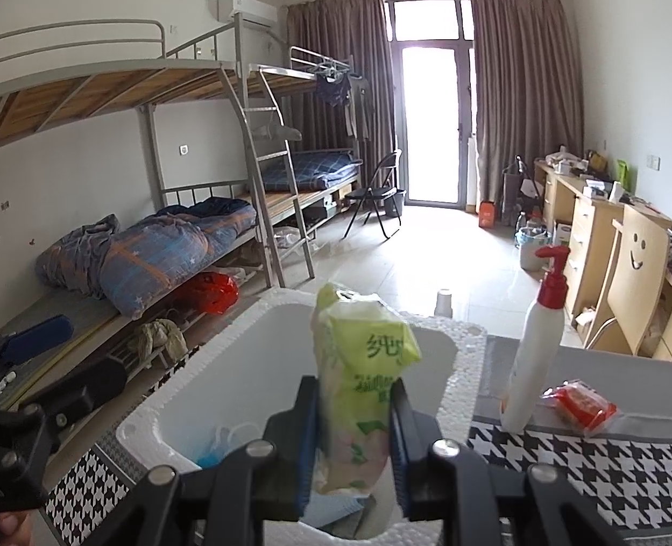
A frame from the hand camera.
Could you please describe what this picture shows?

A gripper holds a green and white soft package above an open white foam box in a dormitory room with bunk beds, desks and a bright glass door.

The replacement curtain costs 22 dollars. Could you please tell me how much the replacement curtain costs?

22 dollars

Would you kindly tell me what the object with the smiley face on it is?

It is a light wooden chair.

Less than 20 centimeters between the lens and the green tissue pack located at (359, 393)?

Yes

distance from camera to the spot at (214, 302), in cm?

182 centimeters

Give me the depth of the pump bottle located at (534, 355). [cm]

25 centimeters

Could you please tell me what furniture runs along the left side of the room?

Metal bunk beds

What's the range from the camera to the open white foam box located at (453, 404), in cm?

15 centimeters

